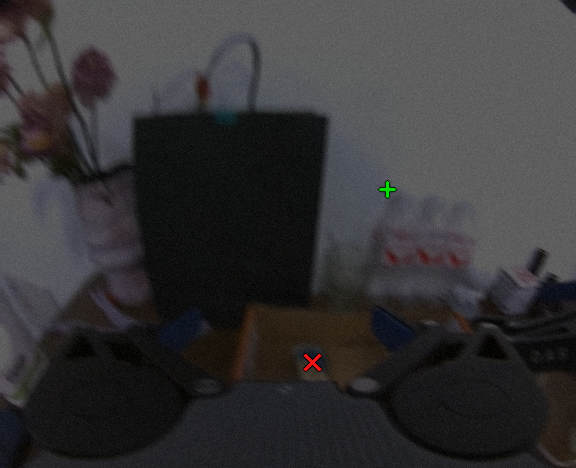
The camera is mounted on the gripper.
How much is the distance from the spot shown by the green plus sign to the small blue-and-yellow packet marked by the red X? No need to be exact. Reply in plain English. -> It's about 291 millimeters.
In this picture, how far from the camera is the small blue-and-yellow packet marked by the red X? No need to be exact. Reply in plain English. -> About 336 millimeters.
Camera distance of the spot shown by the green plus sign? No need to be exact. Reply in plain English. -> 414 millimeters, roughly.
